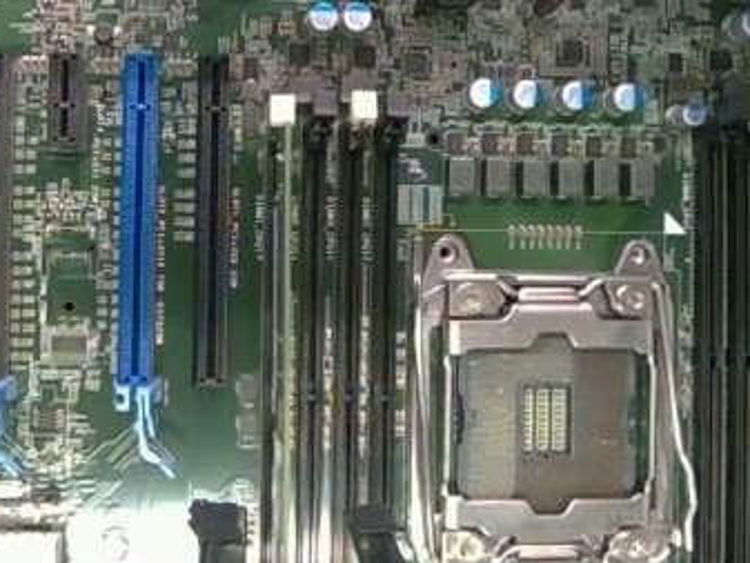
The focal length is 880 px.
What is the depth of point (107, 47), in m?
0.251
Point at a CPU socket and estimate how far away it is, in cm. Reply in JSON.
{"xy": [544, 423], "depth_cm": 24.9}
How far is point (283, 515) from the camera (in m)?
0.246
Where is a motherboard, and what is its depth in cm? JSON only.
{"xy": [232, 145], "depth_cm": 25.0}
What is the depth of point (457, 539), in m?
0.245
